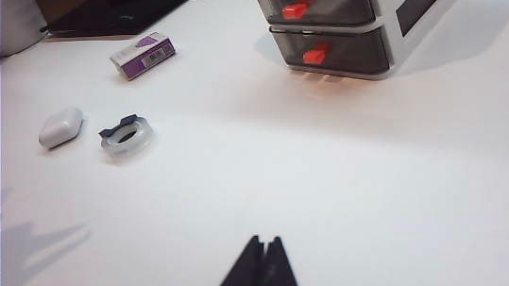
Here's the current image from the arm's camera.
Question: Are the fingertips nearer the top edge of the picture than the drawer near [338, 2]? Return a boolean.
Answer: false

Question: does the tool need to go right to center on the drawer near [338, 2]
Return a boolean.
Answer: true

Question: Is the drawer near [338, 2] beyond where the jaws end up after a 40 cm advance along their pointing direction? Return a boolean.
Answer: false

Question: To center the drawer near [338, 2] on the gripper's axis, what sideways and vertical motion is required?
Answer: right: 2.9 cm, then down: 4.5 cm

